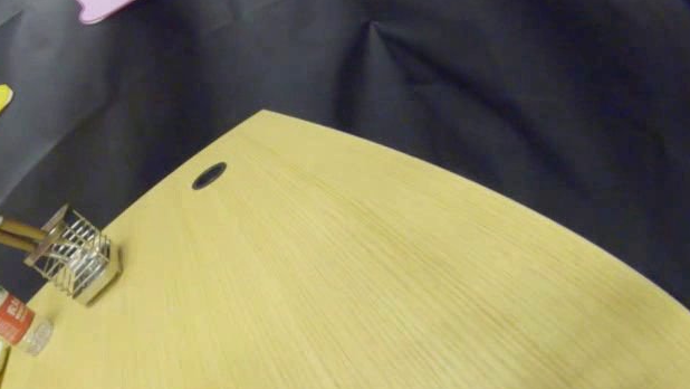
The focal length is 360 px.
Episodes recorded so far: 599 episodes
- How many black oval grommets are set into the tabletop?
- Just one
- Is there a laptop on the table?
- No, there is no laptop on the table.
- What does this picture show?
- A light wood-grain table with a wire holder and a clear bottle near its left edge, in front of a dark backdrop.
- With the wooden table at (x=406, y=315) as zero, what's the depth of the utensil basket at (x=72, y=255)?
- 162mm
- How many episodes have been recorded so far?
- 599 episodes
